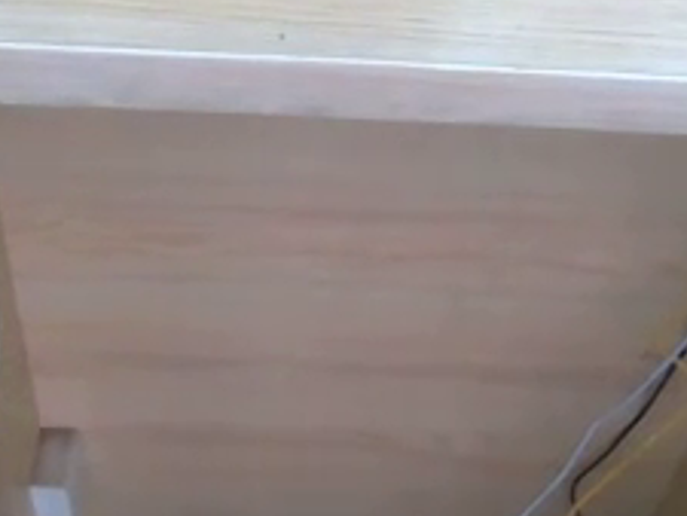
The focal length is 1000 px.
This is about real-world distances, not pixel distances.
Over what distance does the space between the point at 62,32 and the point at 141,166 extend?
0.612 metres

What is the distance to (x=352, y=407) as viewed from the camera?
3.617 ft

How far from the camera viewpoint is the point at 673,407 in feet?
3.664

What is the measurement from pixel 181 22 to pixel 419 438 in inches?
35.47

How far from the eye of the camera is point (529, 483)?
1.200 meters

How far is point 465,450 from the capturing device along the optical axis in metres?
1.157

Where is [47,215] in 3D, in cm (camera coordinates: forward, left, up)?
(91.2, 26.9, 3.7)

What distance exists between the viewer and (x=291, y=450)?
114.4cm

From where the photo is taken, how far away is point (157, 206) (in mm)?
914

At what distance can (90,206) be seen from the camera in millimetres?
909

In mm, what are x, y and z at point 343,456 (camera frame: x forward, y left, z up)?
(1157, 1, -234)

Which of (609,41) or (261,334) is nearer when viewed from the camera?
(609,41)

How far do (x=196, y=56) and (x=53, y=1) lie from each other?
0.052m

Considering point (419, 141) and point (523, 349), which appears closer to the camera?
point (419, 141)

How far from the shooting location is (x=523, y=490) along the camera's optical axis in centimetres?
120.9

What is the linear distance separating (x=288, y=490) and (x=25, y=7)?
965 millimetres

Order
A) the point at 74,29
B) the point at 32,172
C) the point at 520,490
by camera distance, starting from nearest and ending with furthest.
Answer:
the point at 74,29 → the point at 32,172 → the point at 520,490

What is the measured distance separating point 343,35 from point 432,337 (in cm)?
76.2

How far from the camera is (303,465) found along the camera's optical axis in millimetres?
1162

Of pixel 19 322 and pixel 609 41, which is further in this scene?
pixel 19 322

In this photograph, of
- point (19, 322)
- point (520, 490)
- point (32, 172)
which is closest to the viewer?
point (32, 172)

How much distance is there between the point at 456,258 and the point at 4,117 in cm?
42.8

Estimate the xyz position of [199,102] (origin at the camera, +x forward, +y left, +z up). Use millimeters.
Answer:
(284, 40, 42)
